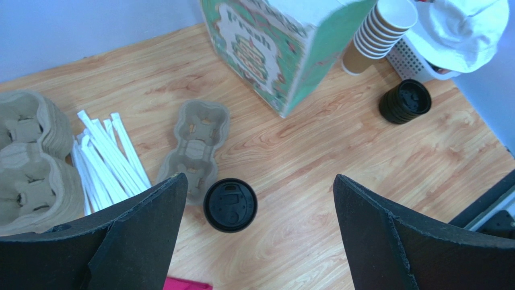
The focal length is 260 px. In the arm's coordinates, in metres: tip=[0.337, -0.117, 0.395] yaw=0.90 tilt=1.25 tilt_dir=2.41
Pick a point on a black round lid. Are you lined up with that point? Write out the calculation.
Black round lid: pixel (231, 199)
Where the gripper would land, going straight down: (231, 223)
Offset right in the image ≈ -0.002 m
Offset up in the image ≈ 0.037 m
Image right, in the arm's axes = (cos(yaw), sin(yaw)) = (cos(0.90), sin(0.90)) = (0.622, 0.783)
Image up, in the arm's axes = (-sin(yaw), cos(yaw)) = (-0.783, 0.622)
Move = offset right × image right + offset up × image up = -0.002 × (0.622, 0.783) + 0.037 × (-0.783, 0.622) = (-0.030, 0.021) m
Target = tip + move = (0.337, -0.117) + (-0.030, 0.021) = (0.307, -0.096) m
Length of the move = √((-0.030)² + 0.021²) = 0.037 m
Lined up (within 0.02 m)? 0.037 ≥ 0.02, so no
